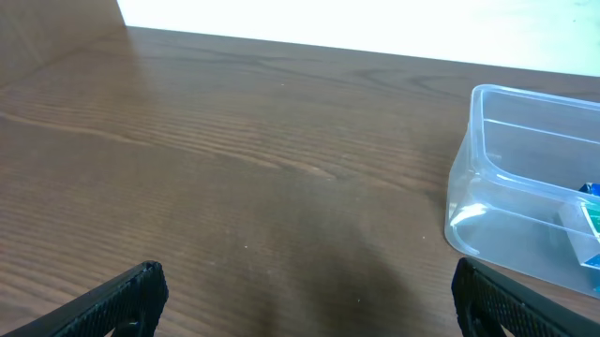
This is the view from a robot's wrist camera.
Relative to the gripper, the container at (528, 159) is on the right.
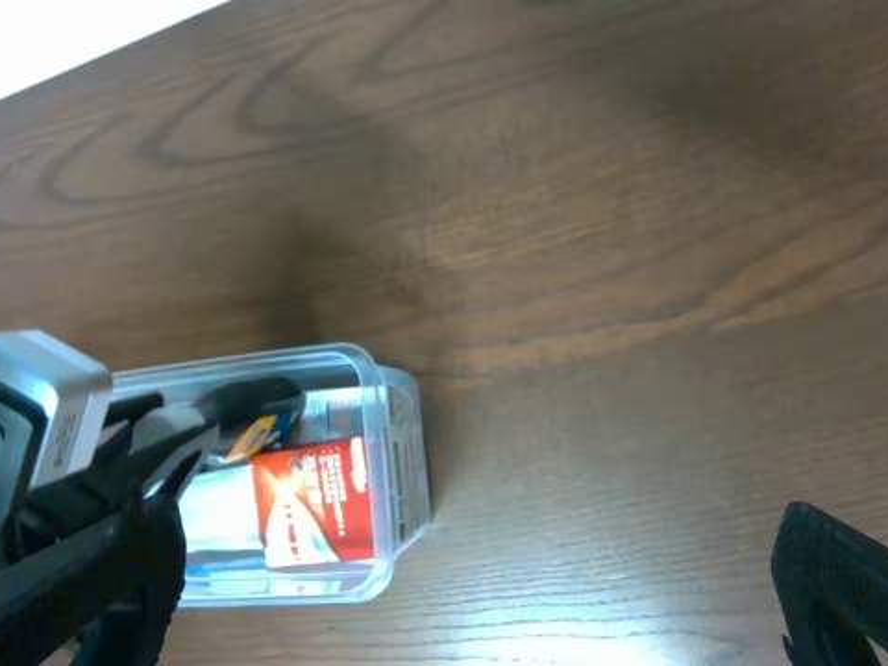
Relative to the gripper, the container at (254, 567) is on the left.
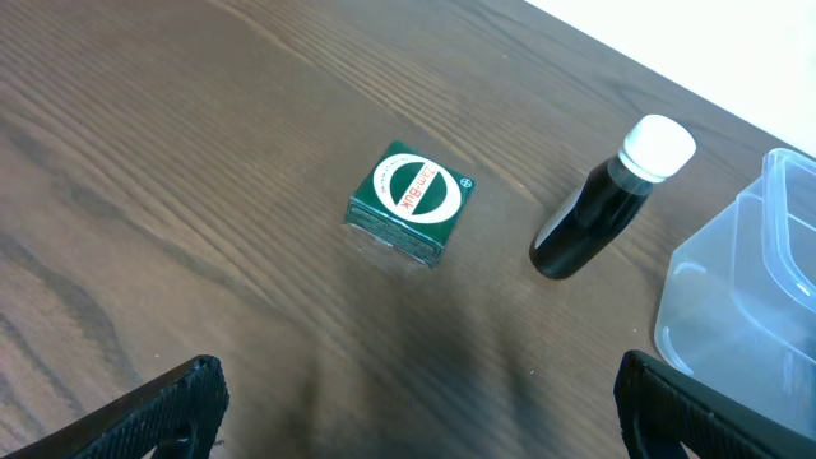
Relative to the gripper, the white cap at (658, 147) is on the right.
